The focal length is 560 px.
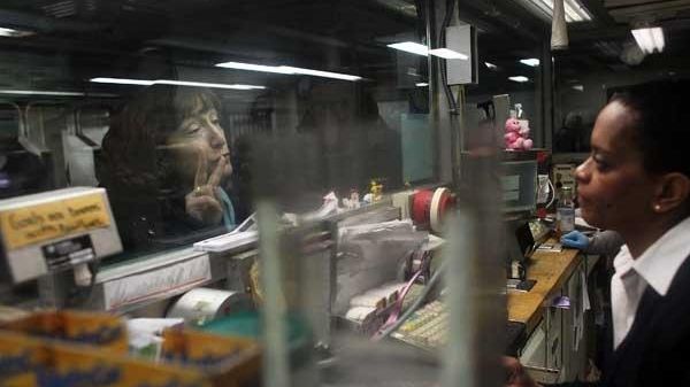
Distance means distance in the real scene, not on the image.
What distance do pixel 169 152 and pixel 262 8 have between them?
128 cm

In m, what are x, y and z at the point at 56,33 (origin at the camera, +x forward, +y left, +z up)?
(2.25, 1.16, 0.65)

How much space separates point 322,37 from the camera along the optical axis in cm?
315

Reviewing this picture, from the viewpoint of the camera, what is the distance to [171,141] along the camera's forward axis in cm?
193

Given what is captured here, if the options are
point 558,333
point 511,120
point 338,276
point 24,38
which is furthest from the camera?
point 511,120

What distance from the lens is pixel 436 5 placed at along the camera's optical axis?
359cm

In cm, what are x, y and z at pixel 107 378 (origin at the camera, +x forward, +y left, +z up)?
(56, 24, -18)

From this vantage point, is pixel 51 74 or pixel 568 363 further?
pixel 568 363

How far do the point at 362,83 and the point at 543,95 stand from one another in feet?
10.9

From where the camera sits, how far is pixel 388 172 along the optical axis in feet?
9.33

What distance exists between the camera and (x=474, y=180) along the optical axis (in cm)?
57

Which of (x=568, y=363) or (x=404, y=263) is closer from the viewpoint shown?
(x=404, y=263)

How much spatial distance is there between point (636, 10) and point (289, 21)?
3.08 meters

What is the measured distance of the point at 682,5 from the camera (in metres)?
4.27

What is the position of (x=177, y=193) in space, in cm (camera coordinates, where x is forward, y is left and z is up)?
(195, 59, 0)

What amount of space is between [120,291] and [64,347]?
2.55 feet

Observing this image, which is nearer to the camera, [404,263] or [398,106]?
[404,263]

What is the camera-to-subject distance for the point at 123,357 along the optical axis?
57 centimetres

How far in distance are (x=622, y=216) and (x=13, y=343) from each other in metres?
1.20

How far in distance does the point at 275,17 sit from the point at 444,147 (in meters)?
1.37

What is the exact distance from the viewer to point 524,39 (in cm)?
549

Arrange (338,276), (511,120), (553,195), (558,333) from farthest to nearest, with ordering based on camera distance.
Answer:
(553,195) > (511,120) > (558,333) > (338,276)

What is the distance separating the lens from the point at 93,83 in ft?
7.17
